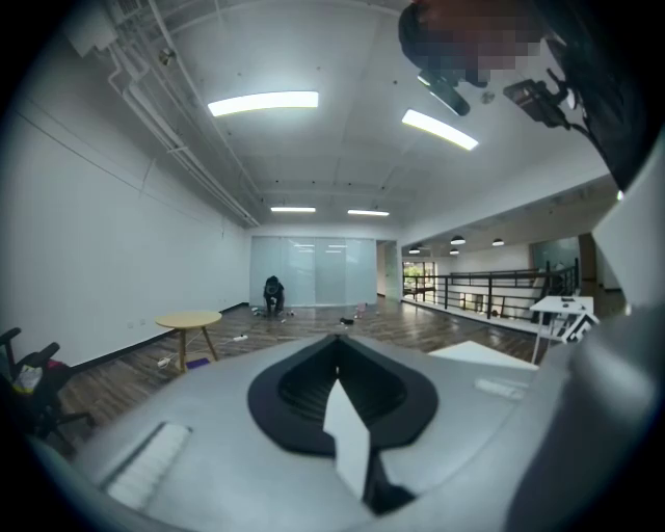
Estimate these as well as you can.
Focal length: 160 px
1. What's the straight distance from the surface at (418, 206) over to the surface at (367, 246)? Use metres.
1.956 m
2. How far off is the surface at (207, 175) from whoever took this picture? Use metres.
1.872 m
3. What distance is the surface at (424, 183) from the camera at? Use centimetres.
359.0 cm
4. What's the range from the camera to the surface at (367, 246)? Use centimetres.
488.0 cm
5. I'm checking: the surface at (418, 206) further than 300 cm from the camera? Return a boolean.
true
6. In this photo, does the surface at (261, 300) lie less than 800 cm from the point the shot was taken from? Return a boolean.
true
